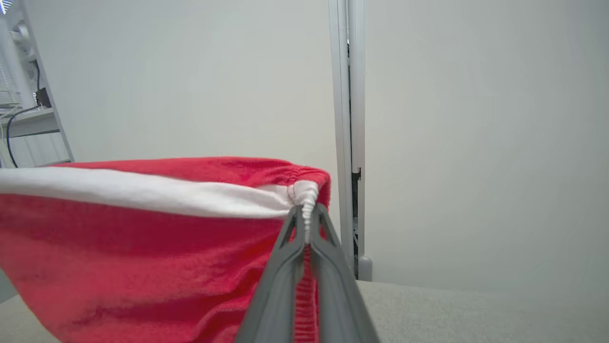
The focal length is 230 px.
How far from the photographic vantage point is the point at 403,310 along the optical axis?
340 mm

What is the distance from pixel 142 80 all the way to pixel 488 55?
2.890ft

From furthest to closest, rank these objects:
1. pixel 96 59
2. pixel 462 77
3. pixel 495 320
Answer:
pixel 96 59
pixel 462 77
pixel 495 320

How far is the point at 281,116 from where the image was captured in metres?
0.605

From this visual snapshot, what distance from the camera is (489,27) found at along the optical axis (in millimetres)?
441

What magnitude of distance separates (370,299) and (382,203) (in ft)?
0.942

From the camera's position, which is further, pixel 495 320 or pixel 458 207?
pixel 458 207

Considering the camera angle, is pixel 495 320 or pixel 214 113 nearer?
pixel 495 320

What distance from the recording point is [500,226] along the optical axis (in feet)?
1.749

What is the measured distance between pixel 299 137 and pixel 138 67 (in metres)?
0.526

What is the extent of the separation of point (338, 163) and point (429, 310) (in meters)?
0.372

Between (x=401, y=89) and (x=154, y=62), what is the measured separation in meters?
0.670

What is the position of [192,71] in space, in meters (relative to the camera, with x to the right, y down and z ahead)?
(-0.303, -0.321, 0.633)

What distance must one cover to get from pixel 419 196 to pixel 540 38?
0.384m

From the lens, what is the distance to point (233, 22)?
567 mm

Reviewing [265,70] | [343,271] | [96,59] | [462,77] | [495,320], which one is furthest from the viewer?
[96,59]

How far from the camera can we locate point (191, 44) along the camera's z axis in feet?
2.005

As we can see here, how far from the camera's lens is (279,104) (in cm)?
59.7

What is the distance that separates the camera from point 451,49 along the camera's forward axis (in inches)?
18.54

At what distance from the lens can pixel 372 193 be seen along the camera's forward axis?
605 mm

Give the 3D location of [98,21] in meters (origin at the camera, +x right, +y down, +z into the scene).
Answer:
(-0.610, -0.499, 0.663)

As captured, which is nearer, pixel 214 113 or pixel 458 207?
pixel 458 207

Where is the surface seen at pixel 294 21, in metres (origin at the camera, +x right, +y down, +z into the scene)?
(-0.022, -0.386, 0.532)
